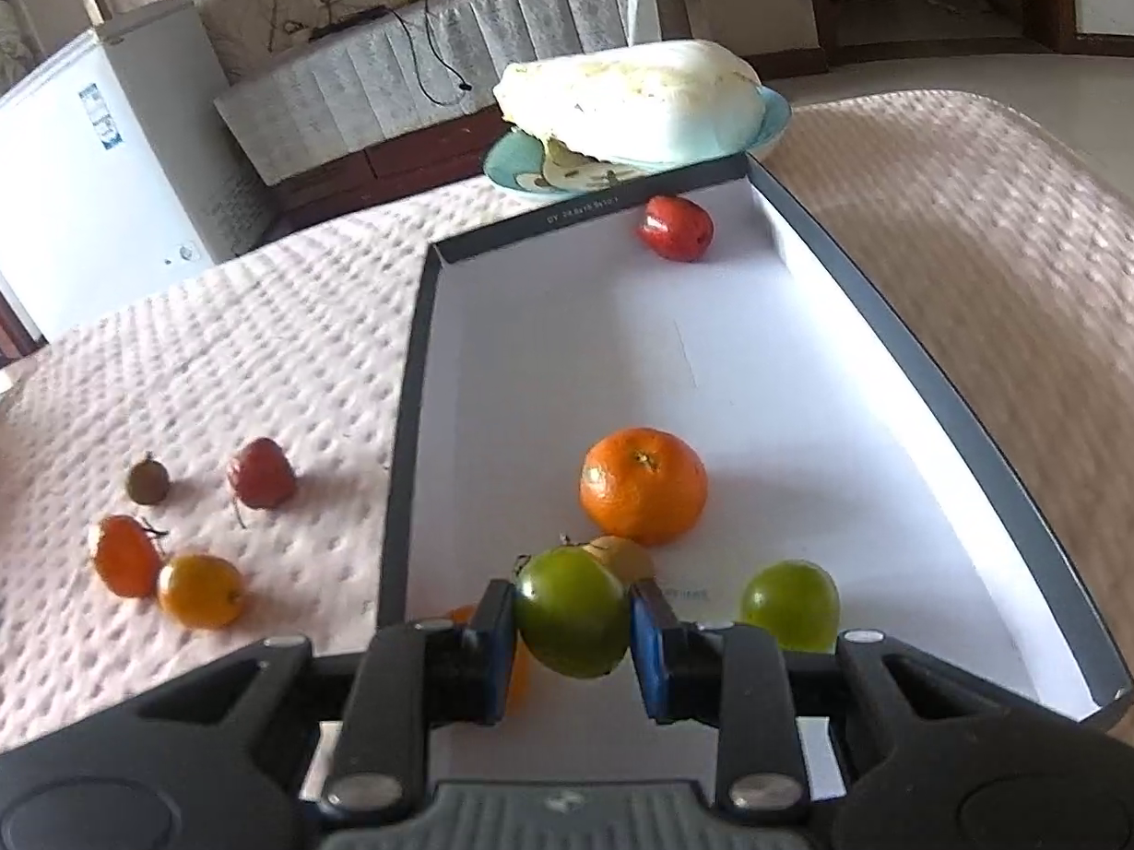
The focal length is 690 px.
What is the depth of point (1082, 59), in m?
1.672
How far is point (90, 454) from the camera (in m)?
0.392
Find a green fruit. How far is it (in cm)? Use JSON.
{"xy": [572, 623], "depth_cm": 13.5}
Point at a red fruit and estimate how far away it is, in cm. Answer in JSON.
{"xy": [676, 226], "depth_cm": 31.7}
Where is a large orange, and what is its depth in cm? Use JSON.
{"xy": [643, 486], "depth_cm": 20.2}
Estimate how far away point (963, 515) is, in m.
0.182
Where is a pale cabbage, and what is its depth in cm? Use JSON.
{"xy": [631, 101], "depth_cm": 36.9}
